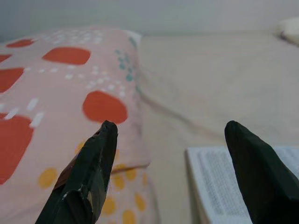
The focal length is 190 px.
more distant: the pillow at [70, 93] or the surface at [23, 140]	pillow at [70, 93]
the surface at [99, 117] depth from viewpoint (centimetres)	19.5
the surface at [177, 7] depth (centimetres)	81.7
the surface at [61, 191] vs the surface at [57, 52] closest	surface at [61, 191]
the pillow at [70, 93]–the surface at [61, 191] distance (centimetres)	15.7
